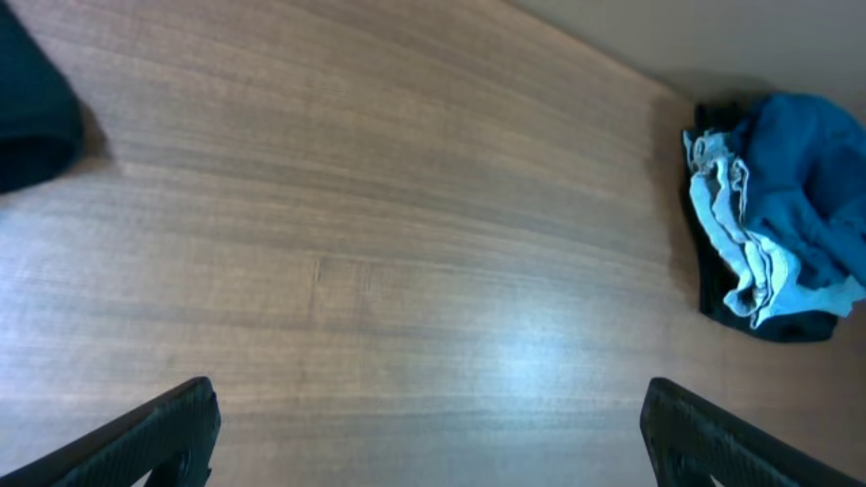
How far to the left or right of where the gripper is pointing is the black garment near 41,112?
19.7 cm to the left
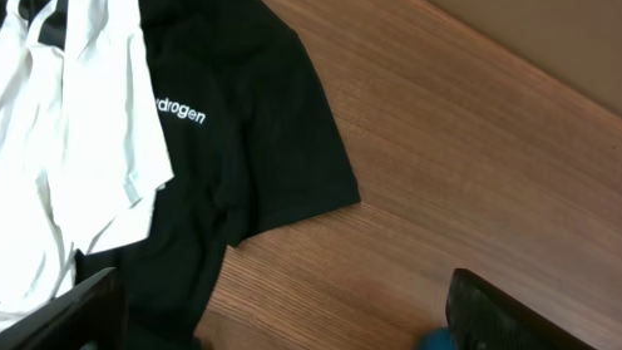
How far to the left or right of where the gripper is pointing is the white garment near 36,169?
18.9 cm to the left
